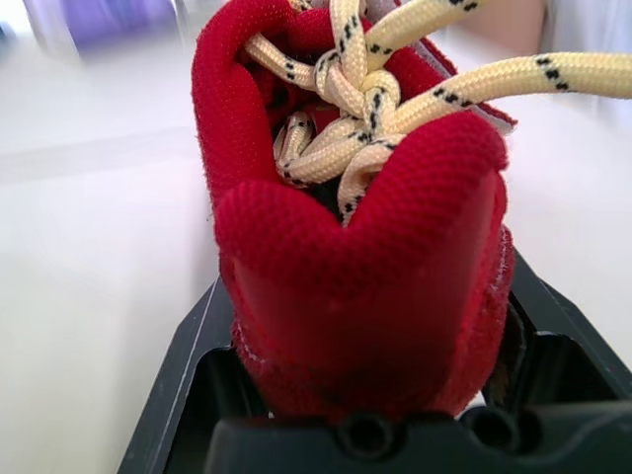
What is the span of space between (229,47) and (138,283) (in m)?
0.086

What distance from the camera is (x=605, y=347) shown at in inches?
2.40

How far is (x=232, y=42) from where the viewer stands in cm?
6.6

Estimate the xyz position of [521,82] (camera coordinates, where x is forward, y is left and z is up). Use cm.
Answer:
(5.7, -3.0, 2.3)

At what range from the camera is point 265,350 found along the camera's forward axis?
0.191 ft

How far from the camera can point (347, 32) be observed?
0.063m

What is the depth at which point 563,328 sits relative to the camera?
6.3 centimetres

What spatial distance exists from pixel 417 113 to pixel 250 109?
0.027 m

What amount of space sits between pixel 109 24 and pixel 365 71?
1.225 feet

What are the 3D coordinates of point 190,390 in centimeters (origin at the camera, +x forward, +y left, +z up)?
(6.0, 2.0, -2.4)

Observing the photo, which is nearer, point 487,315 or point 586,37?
point 487,315

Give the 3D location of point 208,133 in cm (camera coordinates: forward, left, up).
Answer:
(6.1, 1.8, 1.6)

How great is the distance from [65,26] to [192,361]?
37.9cm

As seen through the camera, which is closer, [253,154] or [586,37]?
[253,154]

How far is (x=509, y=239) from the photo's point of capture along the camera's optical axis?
0.206 ft

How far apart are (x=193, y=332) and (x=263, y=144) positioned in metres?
0.036

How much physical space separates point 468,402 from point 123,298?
103 mm

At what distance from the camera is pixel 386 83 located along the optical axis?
0.063m

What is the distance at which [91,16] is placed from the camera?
1.092ft

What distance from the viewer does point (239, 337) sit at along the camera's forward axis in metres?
0.064
